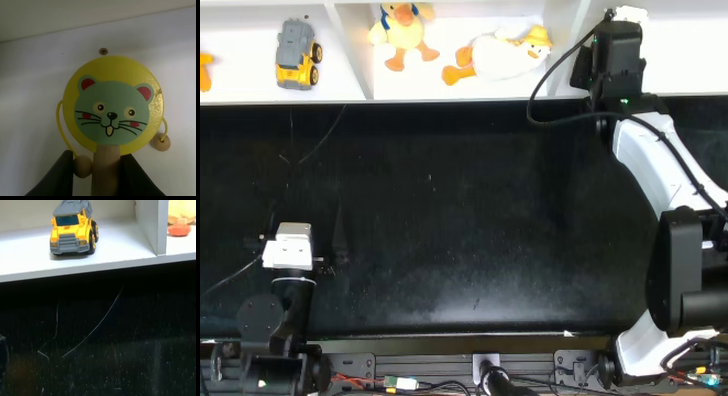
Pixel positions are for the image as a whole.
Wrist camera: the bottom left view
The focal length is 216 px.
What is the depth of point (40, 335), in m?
0.327
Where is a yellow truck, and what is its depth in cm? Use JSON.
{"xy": [74, 226], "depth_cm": 31.3}
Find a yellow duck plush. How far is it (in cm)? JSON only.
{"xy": [187, 202], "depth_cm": 33.2}
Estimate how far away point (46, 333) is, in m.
0.328
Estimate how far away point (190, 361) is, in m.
0.258
